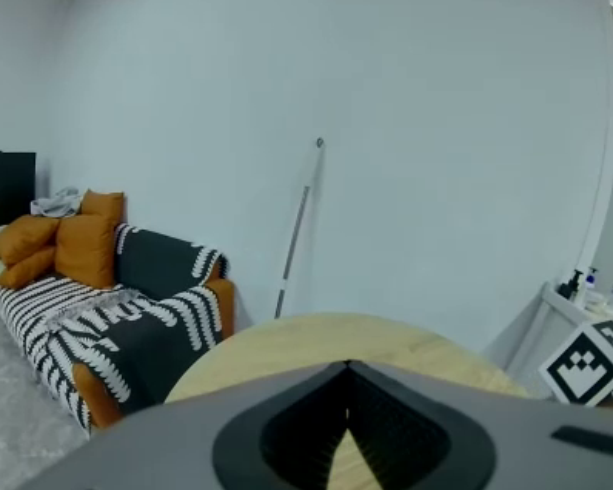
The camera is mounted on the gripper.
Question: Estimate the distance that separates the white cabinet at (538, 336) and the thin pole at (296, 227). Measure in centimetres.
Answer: 107.7

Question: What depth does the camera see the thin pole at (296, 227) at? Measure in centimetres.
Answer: 81.1

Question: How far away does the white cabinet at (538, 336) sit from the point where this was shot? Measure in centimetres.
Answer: 62.4

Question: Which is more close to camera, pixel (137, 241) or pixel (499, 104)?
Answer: pixel (499, 104)

